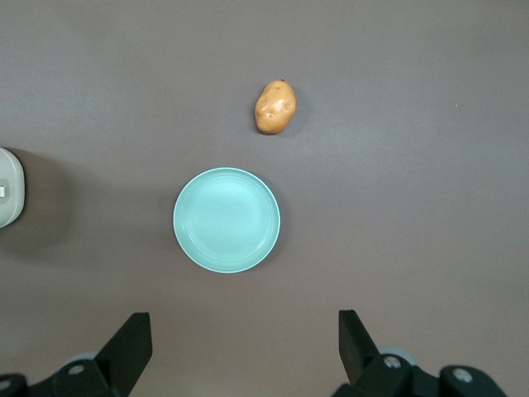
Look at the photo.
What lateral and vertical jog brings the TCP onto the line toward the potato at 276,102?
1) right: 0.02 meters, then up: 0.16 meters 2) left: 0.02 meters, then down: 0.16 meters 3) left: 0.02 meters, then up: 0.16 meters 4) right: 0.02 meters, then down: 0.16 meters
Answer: 1) right: 0.02 meters, then up: 0.16 meters
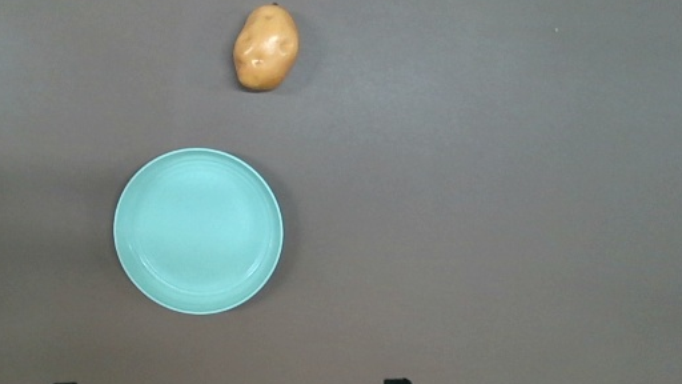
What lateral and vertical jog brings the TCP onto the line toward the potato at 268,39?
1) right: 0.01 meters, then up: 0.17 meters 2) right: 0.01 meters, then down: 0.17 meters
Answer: 1) right: 0.01 meters, then up: 0.17 meters
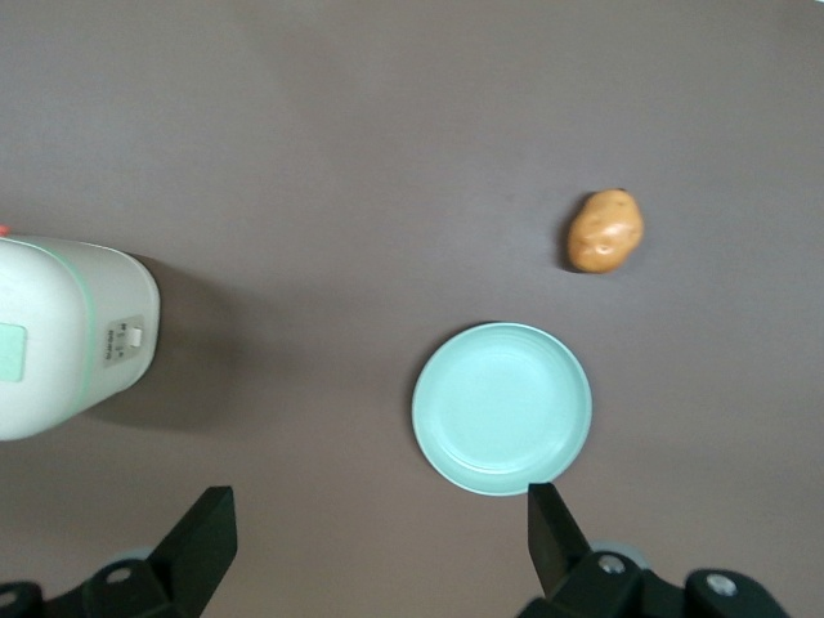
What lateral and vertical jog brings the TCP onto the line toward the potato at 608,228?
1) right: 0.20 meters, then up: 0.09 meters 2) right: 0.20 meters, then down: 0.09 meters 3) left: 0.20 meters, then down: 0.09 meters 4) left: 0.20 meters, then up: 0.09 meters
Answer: 1) right: 0.20 meters, then up: 0.09 meters
